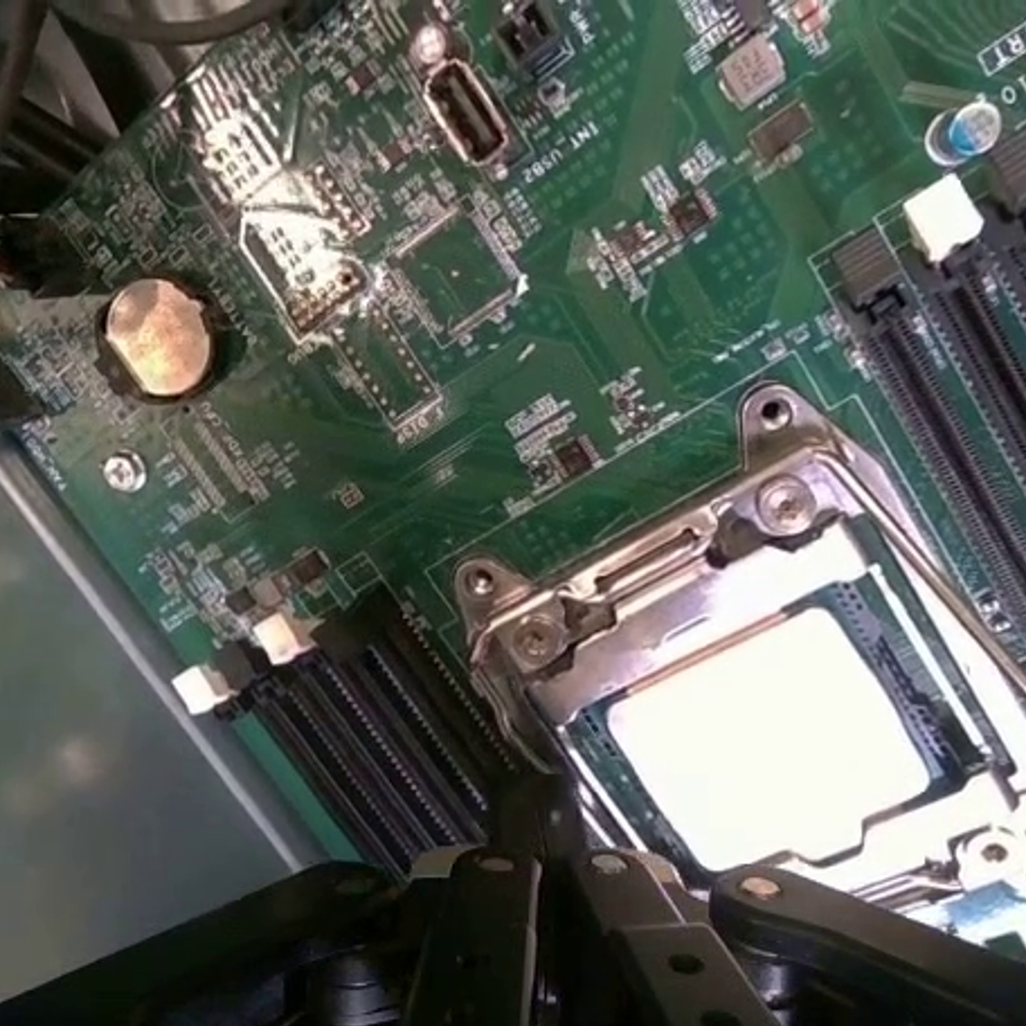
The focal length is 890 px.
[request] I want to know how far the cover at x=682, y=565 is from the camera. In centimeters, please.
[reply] 14.1 centimeters
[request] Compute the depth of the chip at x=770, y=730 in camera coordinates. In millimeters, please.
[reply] 145 millimeters
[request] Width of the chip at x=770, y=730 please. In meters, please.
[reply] 0.042 meters
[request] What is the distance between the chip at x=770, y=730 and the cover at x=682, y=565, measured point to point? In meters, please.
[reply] 0.032 meters
